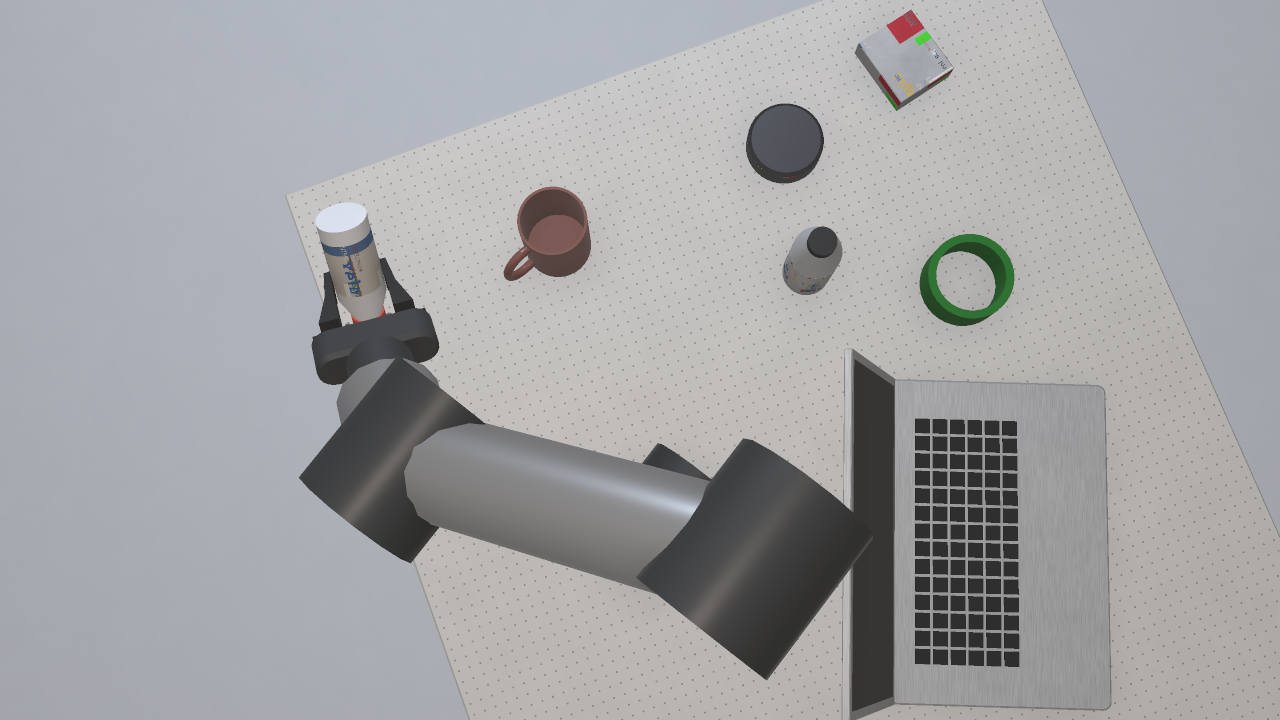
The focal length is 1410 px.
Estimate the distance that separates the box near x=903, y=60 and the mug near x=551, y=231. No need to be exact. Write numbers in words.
forty-four centimetres
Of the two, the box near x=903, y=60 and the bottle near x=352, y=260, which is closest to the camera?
the bottle
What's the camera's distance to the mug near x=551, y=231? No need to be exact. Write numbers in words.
one hundred fifty-eight centimetres
